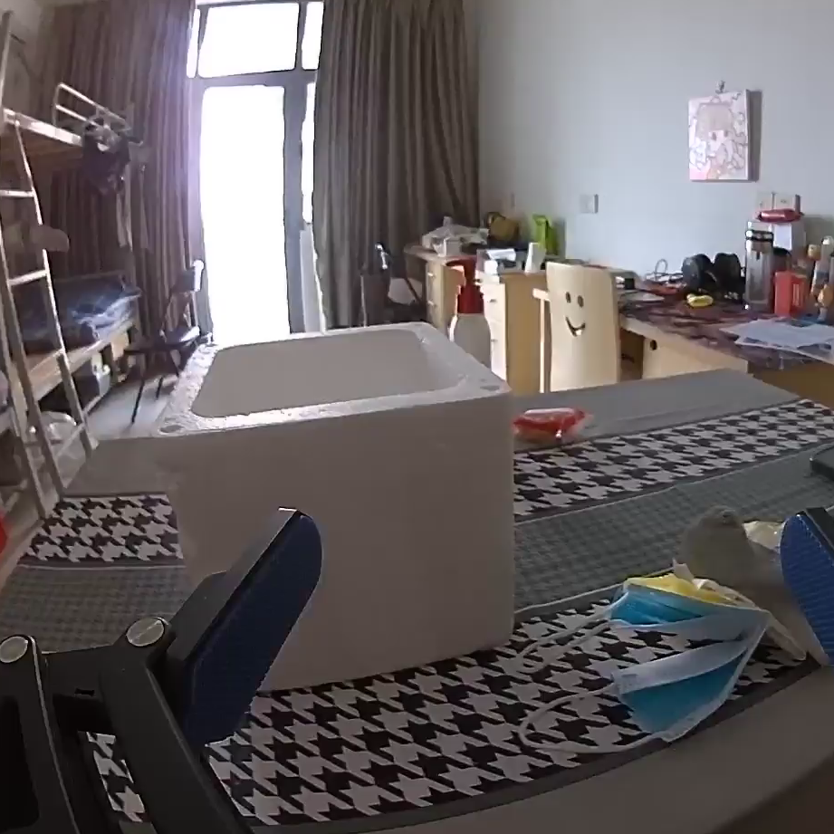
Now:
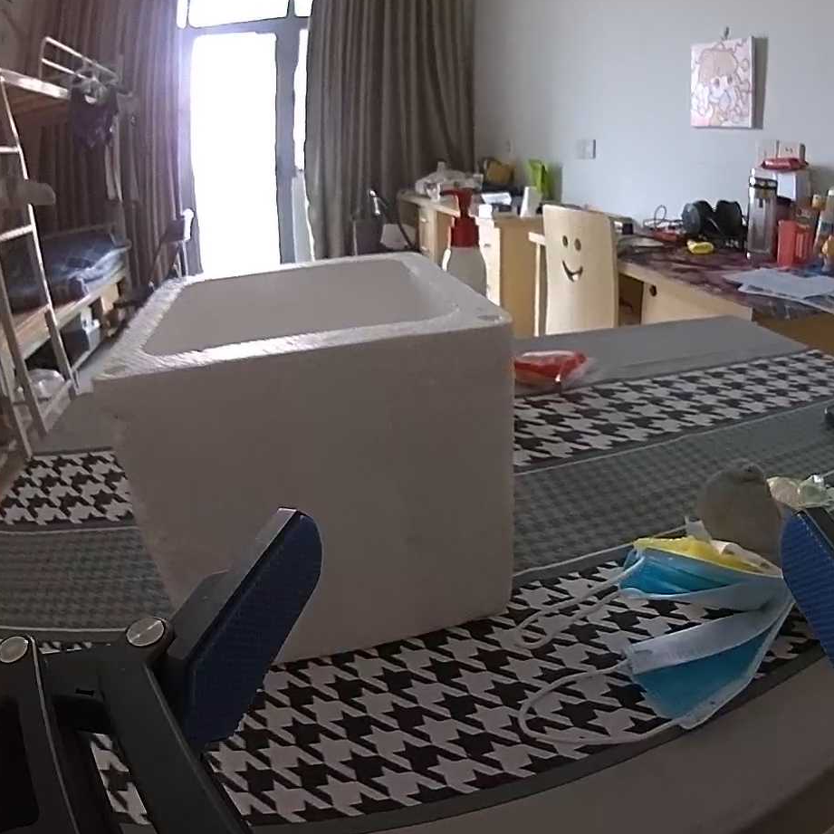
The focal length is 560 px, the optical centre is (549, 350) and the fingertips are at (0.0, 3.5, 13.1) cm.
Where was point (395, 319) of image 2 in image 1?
[409, 389]
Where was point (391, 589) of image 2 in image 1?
[406, 619]
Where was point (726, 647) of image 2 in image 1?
[702, 671]
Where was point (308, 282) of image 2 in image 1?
[330, 351]
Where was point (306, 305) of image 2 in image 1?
[331, 374]
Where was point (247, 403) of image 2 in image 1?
[286, 460]
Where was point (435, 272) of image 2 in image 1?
[443, 343]
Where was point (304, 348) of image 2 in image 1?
[334, 415]
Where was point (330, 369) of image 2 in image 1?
[353, 433]
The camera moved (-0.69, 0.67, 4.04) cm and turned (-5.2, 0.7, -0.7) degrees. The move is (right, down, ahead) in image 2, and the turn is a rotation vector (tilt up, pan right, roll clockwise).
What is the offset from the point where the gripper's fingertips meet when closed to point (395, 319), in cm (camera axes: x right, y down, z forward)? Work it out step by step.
Match in image 1: (409, 389)
Lens distortion: too large to triangulate
Depth ≈ 35.0 cm
Right of the camera ≈ -9.9 cm
Down from the camera ≈ -2.0 cm
From the fingertips = (right, down, depth) - fingertips = (-9.9, -2.0, 35.0) - (0.0, 3.5, 13.1) = (-9.9, -5.5, 21.9) cm
If I closed now, would that point be between the fingertips? no
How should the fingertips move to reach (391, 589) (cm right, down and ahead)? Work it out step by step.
Match in image 1: (406, 619)
Lens distortion: too large to triangulate
Depth ≈ 23.8 cm
Right of the camera ≈ -7.4 cm
Down from the camera ≈ 11.2 cm
From the fingertips = (right, down, depth) - fingertips = (-7.4, 11.2, 23.8) - (0.0, 3.5, 13.1) = (-7.4, 7.7, 10.7) cm
If I closed now, would that point be between the fingertips? no
